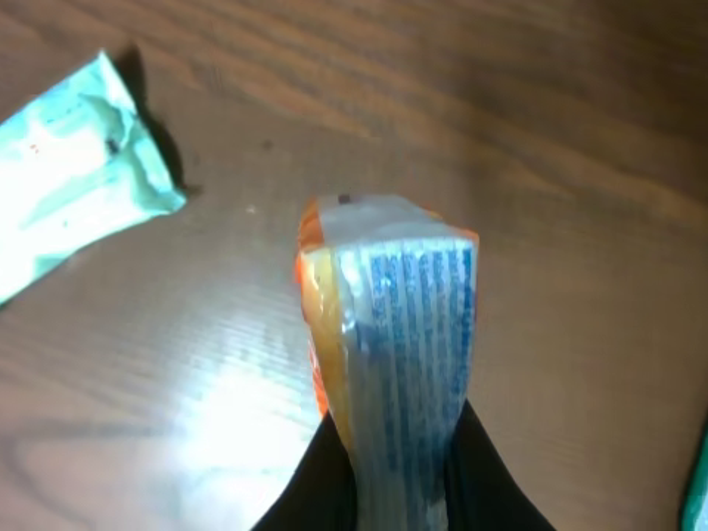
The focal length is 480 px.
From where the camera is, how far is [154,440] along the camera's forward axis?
10.71 inches

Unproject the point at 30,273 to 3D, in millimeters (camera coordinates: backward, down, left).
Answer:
(-250, 4, 161)

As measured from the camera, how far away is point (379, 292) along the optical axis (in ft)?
0.220

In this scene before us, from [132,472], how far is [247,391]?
3.19 inches

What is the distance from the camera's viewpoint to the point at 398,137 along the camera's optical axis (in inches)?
9.65

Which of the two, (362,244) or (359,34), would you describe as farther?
(359,34)

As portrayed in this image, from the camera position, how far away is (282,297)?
0.258 metres

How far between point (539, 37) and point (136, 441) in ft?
0.997

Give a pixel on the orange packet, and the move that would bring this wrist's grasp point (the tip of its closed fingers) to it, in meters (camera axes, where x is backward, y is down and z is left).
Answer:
[394, 295], offset (0.027, -0.030, 0.001)

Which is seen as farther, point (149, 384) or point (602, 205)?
point (149, 384)

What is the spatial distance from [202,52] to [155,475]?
23.0 centimetres

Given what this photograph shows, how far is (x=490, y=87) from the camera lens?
0.783 ft

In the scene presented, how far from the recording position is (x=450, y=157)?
0.244 metres

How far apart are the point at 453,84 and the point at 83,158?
18.2 cm

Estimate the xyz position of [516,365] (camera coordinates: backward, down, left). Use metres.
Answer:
(-0.251, 0.053, -0.088)

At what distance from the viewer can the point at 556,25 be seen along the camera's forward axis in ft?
0.764

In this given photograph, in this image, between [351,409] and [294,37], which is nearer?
[351,409]

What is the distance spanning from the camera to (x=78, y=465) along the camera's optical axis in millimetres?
277
